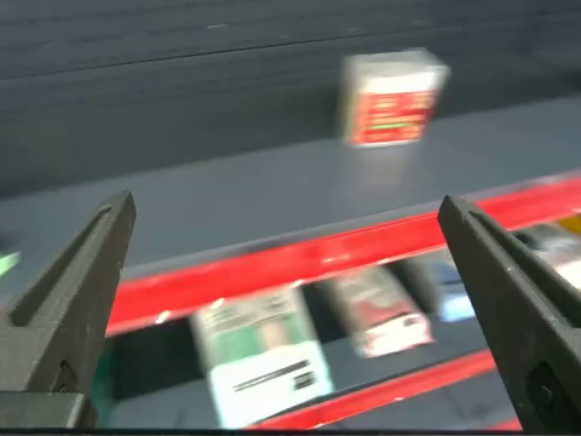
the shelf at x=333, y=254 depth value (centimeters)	36.6
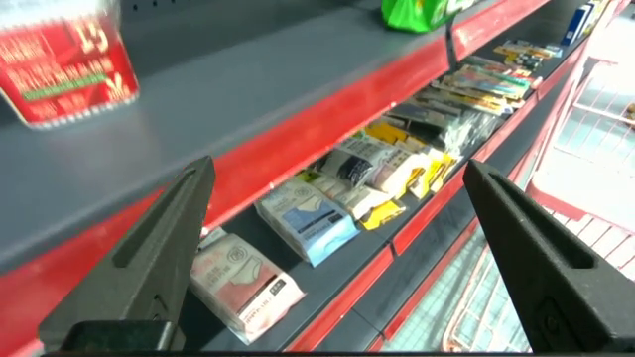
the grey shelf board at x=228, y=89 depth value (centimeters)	28.0
